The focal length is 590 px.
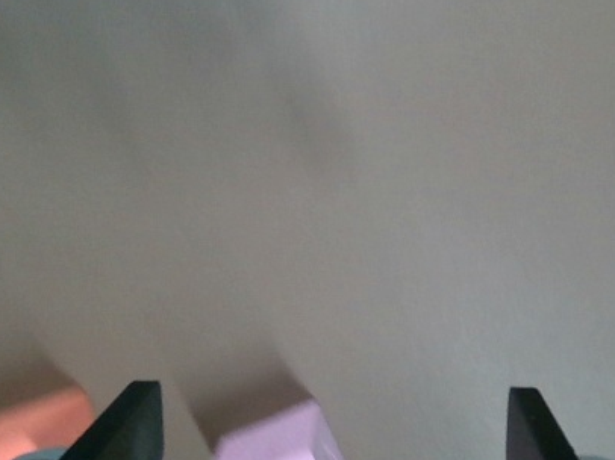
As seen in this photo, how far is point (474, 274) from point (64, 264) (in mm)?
232

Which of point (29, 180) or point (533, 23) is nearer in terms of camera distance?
point (533, 23)

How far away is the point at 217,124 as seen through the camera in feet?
1.08

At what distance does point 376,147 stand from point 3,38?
0.695 ft

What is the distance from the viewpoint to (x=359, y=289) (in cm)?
33.7

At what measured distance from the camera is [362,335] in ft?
1.11

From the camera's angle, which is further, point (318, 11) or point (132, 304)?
point (132, 304)

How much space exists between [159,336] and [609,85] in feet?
0.96

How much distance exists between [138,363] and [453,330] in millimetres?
181

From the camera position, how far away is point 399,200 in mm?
329

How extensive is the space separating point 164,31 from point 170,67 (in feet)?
0.07

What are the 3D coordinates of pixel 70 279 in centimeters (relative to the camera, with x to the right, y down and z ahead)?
(-13.2, 2.7, 34.7)

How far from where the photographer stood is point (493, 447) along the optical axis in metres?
0.34

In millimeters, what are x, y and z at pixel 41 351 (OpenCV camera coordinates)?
(-149, 68, 353)

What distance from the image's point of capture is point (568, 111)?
31.6 cm

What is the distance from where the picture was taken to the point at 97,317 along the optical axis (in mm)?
348

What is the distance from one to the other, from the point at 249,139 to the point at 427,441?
7.99 inches

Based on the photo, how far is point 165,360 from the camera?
34.9cm

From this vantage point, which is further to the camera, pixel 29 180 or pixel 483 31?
pixel 29 180

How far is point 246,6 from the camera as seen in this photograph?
321 mm

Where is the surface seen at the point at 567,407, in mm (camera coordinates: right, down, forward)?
(154, 106, 338)
